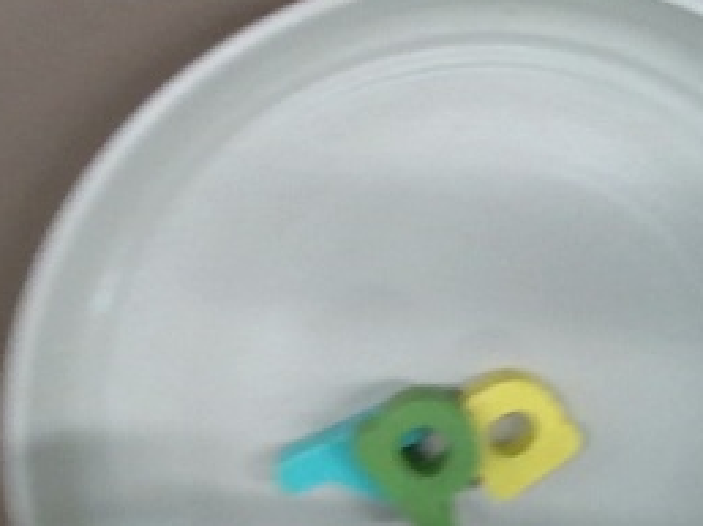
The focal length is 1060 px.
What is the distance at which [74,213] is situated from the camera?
20.5 centimetres

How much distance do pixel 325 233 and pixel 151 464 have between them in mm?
65

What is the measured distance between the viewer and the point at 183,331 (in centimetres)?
22.8

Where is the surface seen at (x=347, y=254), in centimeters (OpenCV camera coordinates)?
(-0.1, -0.2, 23.0)

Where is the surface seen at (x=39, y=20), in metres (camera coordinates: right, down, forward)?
(-0.065, -0.051, 0.219)

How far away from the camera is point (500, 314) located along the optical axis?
0.772 feet

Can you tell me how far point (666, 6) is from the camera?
0.672ft

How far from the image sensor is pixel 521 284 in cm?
23.4

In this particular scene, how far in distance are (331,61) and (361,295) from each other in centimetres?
5.2

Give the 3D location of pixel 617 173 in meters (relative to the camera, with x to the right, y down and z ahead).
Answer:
(0.057, -0.019, 0.228)

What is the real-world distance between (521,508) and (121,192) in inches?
4.64

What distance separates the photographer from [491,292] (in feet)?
0.768

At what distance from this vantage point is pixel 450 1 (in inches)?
8.14

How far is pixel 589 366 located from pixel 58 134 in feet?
0.420

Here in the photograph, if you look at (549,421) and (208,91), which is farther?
(549,421)

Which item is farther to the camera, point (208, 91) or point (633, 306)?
point (633, 306)

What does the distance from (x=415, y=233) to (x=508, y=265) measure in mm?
22

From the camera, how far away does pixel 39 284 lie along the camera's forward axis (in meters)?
0.207

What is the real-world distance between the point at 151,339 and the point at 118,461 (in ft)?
0.095

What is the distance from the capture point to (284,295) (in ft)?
0.757
